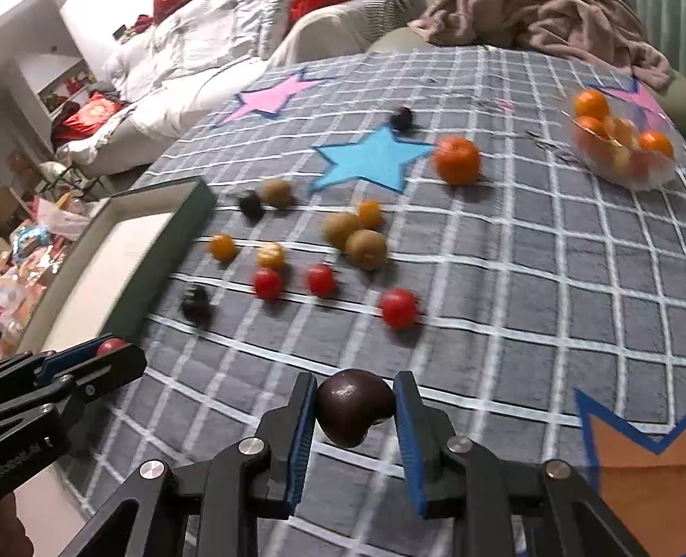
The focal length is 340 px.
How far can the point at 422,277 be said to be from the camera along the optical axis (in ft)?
0.66

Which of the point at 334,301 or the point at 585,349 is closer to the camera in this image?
the point at 585,349

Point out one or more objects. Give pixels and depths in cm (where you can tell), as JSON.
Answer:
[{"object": "big orange", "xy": [457, 159], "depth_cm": 22.6}, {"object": "blue star", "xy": [372, 159], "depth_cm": 29.5}, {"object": "dark purple fruit", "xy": [353, 406], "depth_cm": 10.3}, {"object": "tomato", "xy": [112, 345]}]

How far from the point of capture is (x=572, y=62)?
369mm

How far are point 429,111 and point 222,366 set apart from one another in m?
0.33

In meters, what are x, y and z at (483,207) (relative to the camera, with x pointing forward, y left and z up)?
(0.223, -0.101, 0.052)

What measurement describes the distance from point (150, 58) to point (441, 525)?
2.75 meters

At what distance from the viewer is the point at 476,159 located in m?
0.22

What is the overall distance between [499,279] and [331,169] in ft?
0.61

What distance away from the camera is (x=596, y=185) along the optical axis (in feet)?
0.69

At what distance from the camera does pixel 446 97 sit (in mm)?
346

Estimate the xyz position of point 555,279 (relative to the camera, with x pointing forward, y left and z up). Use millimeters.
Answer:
(174, -129, 1)

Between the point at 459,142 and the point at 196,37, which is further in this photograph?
the point at 196,37

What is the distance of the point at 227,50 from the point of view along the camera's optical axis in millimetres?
1447

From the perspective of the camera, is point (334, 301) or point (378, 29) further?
point (378, 29)

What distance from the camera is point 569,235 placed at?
0.19m

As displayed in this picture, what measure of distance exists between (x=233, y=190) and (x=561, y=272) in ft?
1.01

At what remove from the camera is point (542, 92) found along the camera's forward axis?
32.0 centimetres
